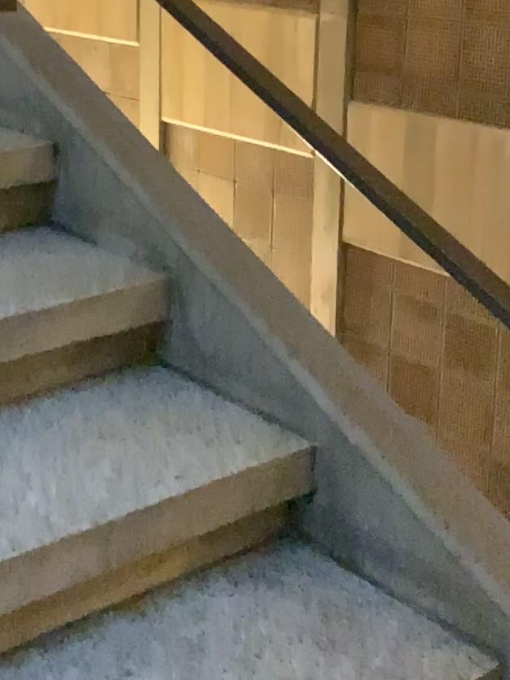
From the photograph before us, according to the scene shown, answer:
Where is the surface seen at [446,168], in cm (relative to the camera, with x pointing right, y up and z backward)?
(70, 63, -479)

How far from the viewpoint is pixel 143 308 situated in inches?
77.9

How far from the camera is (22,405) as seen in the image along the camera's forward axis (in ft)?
6.15

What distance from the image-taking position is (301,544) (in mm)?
1867

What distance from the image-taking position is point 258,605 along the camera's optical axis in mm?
1722

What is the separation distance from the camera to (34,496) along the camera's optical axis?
1631 mm

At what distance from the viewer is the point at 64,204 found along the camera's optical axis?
215cm

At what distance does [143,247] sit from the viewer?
2.02m

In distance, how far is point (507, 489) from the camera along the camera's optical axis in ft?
15.9

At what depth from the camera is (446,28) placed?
4.64 m

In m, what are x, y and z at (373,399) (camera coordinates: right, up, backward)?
(0.16, -0.08, -1.85)
